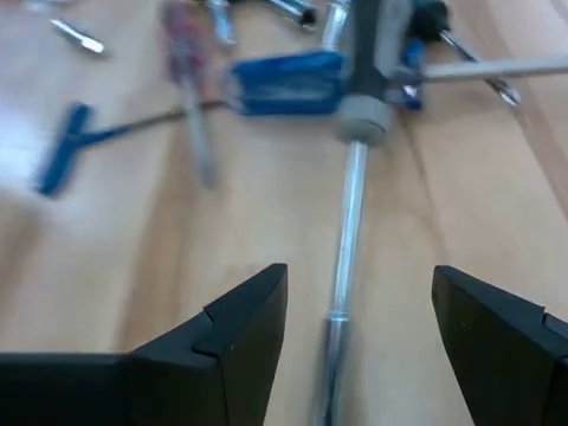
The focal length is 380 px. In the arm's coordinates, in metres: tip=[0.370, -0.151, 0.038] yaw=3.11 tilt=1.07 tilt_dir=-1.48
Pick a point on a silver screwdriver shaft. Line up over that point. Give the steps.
Silver screwdriver shaft: at (340, 296)
Going straight down, the gripper lands at: (375, 328)
Error right in the image ≈ -0.010 m
Error up in the image ≈ 0.010 m
Image right, in the arm's axes = (cos(yaw), sin(yaw)) = (cos(3.11), sin(3.11)) = (-1.000, 0.032)
Image up, in the arm's axes = (-sin(yaw), cos(yaw)) = (-0.032, -1.000)
Move = error right * image right + error up * image up = -0.010 * (-1.000, 0.032) + 0.010 * (-0.032, -1.000) = (0.010, -0.010) m
New position = tip + move = (0.370, -0.151) + (0.010, -0.010) = (0.380, -0.161) m
Distance to move = sqrt(0.010^2 + (-0.010)^2) = 0.014 m
Lined up before moving (within 0.02 m)? 0.014 < 0.02, so yes
